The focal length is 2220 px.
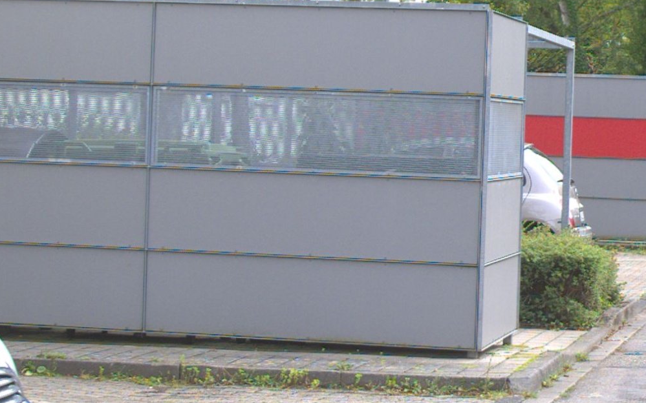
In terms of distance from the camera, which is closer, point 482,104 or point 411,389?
point 411,389

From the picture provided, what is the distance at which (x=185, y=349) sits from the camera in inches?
566

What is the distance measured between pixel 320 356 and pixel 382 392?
3.35 feet

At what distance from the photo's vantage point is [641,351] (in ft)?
52.8

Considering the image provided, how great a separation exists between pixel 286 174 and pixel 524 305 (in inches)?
82.0

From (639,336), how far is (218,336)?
367 centimetres

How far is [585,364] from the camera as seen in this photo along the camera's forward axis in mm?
14959

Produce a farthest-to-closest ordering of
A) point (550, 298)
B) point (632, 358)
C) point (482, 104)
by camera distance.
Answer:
point (550, 298) > point (632, 358) > point (482, 104)

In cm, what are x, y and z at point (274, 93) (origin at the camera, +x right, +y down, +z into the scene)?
(-32, -71, 1457)

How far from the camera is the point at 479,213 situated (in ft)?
46.7

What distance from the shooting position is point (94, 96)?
14.8 metres

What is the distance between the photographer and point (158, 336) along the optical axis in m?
15.3

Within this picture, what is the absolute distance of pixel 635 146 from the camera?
2997 cm

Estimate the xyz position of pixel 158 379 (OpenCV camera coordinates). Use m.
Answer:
(-1.00, 1.08, 13.63)

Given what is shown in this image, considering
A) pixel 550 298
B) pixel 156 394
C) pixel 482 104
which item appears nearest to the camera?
pixel 156 394

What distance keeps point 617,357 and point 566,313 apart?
1908 millimetres

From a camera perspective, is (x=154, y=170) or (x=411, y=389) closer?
(x=411, y=389)

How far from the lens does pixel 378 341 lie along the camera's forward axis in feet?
47.3

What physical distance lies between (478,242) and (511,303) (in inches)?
33.8

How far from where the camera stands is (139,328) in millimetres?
14882

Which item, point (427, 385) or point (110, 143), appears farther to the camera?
point (110, 143)

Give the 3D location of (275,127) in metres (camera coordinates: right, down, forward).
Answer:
(-0.31, -0.48, 14.55)

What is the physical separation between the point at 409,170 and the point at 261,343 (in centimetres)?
161
